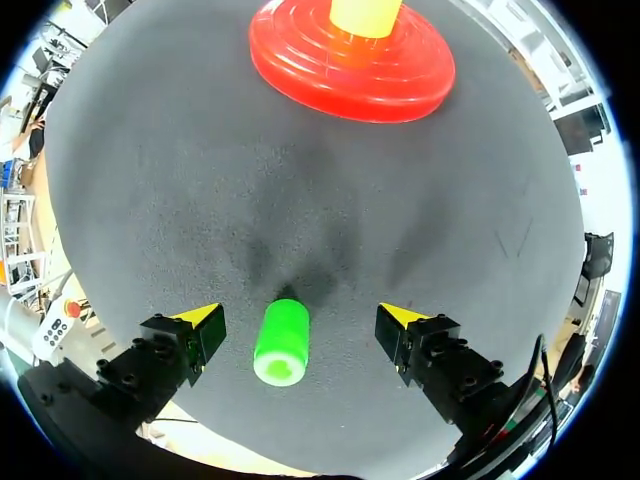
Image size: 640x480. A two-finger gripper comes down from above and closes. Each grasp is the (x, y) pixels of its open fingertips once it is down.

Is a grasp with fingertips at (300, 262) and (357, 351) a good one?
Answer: No

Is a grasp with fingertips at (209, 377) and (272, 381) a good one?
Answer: No

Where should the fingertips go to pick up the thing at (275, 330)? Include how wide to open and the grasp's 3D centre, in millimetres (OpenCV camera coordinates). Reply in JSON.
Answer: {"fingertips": [[241, 322], [327, 342]], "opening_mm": 47, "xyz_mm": [-12, 53, 102]}

